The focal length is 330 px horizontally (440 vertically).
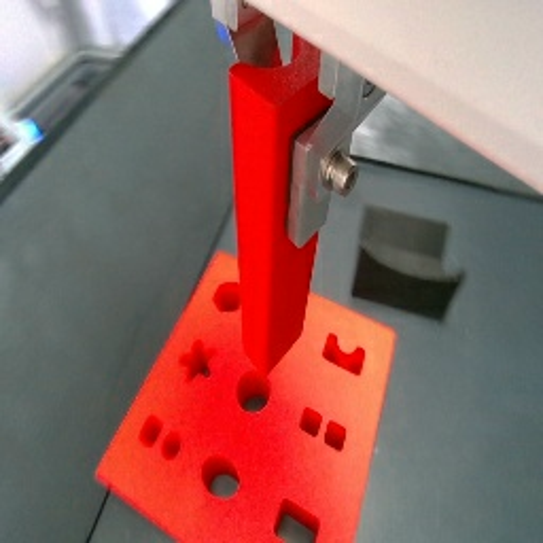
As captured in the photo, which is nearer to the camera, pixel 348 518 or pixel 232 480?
pixel 348 518

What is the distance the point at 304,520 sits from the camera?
30.2 centimetres

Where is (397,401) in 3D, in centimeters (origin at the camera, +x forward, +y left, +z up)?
(37.9, -15.2, -11.0)

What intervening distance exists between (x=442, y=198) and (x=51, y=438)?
58.0 cm

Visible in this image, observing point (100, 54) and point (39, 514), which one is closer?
point (39, 514)

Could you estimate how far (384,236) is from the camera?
48.2 cm

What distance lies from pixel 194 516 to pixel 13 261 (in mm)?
246

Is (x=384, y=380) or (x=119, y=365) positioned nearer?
(x=384, y=380)

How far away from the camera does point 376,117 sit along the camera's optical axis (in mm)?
570

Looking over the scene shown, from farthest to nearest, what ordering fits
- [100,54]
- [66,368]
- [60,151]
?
1. [100,54]
2. [60,151]
3. [66,368]

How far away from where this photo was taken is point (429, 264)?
465mm

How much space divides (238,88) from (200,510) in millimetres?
272

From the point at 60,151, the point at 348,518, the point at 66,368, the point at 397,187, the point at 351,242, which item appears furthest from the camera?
the point at 397,187

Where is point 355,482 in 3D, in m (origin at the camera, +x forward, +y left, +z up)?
(0.295, -0.081, -0.140)

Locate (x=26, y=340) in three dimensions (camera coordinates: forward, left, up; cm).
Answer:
(31.0, 22.5, -4.7)

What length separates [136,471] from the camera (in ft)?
0.998

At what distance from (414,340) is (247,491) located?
25.2cm

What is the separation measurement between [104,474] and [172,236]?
231mm

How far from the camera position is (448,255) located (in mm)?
480

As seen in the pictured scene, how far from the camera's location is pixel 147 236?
0.423m

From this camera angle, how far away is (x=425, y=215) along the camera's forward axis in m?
0.522

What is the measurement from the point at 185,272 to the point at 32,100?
23.91 inches

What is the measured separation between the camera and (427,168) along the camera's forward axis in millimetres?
557
